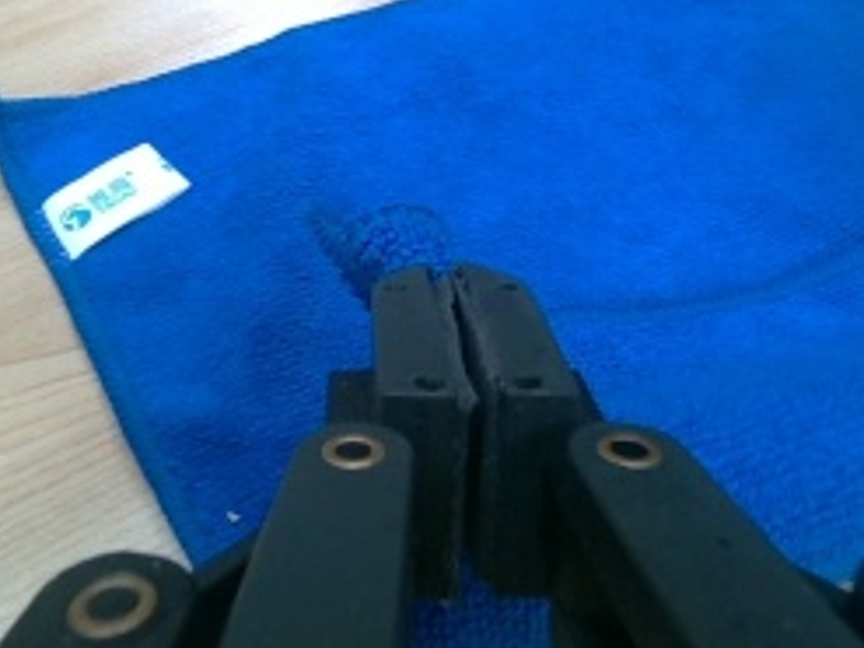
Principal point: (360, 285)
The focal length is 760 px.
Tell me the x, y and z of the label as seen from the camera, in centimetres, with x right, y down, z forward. (-6.4, -2.4, 19.9)
